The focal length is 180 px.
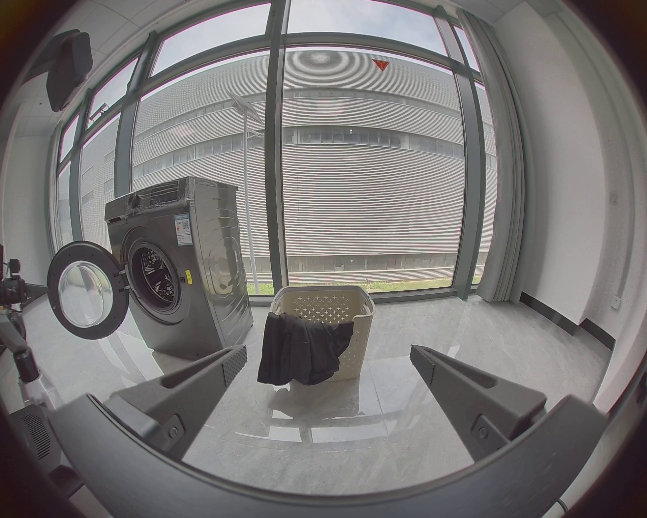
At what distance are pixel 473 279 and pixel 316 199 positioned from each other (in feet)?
5.053

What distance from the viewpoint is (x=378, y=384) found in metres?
0.626

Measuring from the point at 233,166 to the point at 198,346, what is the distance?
42.90 inches

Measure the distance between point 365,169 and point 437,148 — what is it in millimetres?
620

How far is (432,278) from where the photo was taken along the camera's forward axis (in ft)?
4.378

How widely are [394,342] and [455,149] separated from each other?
4.832 feet

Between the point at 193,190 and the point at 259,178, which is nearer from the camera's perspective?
the point at 193,190

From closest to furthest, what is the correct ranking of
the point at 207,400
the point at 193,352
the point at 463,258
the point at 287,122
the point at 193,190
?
the point at 207,400 → the point at 193,190 → the point at 193,352 → the point at 287,122 → the point at 463,258

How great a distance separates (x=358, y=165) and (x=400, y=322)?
1.056 meters

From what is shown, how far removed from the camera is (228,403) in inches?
20.47

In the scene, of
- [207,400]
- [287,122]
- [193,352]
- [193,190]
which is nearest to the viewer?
[207,400]

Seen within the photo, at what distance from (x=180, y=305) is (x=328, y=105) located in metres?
1.370

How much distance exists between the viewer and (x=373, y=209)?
113.8cm

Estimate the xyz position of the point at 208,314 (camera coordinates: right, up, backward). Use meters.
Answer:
(-0.453, -0.219, -0.600)

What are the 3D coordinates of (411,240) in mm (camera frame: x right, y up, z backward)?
(663, 141, -1220)

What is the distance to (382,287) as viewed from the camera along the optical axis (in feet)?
4.368

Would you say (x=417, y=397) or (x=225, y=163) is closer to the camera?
(x=417, y=397)

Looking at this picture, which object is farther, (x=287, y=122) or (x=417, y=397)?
(x=287, y=122)

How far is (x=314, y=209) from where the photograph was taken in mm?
1121

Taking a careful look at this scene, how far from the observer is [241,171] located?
1.031m

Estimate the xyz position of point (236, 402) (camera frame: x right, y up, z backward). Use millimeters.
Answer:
(-349, -573, -532)

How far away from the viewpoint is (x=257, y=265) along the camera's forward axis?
122.8cm

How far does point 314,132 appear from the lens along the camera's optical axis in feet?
3.171
